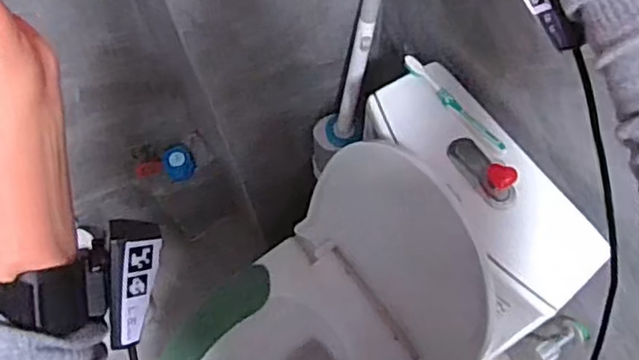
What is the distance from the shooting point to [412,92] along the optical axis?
2.809 feet

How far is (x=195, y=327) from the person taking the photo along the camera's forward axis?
42.94 inches

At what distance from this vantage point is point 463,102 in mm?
849

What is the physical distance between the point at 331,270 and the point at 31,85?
875 mm

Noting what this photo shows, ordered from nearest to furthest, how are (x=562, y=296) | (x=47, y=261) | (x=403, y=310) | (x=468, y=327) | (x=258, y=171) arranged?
1. (x=47, y=261)
2. (x=562, y=296)
3. (x=468, y=327)
4. (x=403, y=310)
5. (x=258, y=171)

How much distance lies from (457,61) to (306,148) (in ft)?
1.31

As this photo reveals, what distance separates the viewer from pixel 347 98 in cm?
108.1

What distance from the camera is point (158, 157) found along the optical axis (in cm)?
131.6

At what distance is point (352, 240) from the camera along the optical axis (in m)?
1.07

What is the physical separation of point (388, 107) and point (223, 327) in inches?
19.62

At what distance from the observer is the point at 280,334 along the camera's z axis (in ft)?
4.25

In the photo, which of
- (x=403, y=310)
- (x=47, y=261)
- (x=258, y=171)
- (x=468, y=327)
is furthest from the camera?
(x=258, y=171)

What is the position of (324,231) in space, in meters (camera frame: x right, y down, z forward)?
(0.008, 0.090, 1.112)

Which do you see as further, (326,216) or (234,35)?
(326,216)

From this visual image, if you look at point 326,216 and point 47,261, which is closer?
point 47,261

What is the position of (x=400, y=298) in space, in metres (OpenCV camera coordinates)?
(0.134, 0.196, 1.040)

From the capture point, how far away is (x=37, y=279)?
31.5 cm

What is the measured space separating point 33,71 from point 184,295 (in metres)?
1.34

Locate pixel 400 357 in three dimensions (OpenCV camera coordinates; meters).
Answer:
(0.137, 0.300, 1.066)

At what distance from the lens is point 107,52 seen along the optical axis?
1026 millimetres

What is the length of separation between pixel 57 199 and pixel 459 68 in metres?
0.69

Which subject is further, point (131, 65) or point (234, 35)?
point (131, 65)

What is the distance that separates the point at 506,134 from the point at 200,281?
947 millimetres
